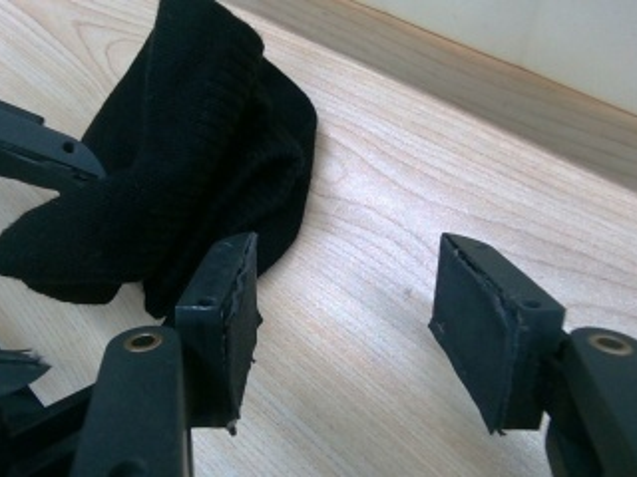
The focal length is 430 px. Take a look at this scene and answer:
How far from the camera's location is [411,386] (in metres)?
0.130

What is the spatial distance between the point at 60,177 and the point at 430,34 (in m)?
0.141

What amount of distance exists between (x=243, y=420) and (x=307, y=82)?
129 millimetres

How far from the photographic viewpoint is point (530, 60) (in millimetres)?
147

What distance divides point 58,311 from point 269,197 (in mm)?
101

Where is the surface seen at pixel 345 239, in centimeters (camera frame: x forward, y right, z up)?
(15.0, 0.9, 0.0)

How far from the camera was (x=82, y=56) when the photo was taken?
21.1 cm

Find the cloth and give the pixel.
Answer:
[188,159]

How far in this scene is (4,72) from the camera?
220 mm

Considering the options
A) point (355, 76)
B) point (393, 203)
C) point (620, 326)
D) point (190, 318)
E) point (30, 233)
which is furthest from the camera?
point (355, 76)

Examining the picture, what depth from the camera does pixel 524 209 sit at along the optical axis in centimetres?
14.0

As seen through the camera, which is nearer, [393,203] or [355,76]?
[393,203]

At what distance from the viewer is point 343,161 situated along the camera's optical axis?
16.0cm

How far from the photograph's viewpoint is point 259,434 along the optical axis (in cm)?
13.4

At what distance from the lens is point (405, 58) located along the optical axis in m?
0.169

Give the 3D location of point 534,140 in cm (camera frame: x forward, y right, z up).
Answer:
(14.7, 7.3, 3.3)

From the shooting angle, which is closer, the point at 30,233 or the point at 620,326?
the point at 30,233

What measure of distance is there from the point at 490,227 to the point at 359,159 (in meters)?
0.051
